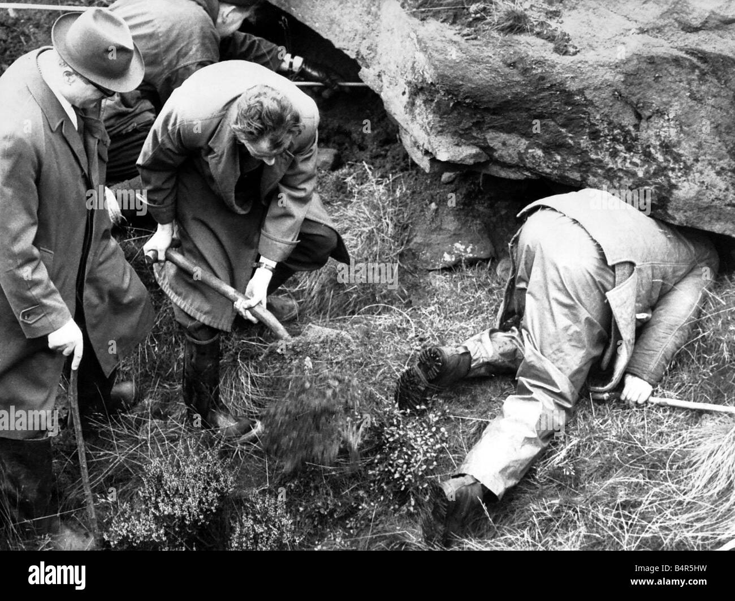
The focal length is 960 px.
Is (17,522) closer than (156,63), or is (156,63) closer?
(17,522)

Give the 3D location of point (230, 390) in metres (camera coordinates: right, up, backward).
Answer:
(-0.70, -0.46, -4.89)

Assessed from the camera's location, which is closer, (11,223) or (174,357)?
(11,223)

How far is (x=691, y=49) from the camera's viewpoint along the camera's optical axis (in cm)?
468

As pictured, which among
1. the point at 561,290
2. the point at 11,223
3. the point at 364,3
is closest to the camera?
the point at 11,223

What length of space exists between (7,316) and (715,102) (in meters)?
3.37

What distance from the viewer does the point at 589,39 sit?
16.0 ft

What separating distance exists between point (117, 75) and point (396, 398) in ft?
6.32

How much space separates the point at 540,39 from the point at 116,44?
2.20 m

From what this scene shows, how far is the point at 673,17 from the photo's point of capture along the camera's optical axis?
4.86 meters

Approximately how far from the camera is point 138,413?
4.84m

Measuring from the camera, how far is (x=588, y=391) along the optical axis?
461cm

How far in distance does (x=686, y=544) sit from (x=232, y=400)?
225 centimetres

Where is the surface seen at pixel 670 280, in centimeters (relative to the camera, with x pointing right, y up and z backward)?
(146, 10, -464)

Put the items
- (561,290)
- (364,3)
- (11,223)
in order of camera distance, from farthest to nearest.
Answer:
(364,3) → (561,290) → (11,223)

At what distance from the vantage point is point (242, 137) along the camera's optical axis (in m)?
4.02

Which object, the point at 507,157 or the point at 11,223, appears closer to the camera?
the point at 11,223

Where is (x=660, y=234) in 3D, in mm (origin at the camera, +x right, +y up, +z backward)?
(1414, 318, -4645)

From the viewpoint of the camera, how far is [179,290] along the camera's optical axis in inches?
178

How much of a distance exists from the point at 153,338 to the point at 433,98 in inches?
76.5

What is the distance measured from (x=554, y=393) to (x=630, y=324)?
48 centimetres

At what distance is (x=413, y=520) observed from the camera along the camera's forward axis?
4.19 m

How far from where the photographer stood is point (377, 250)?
5426 mm
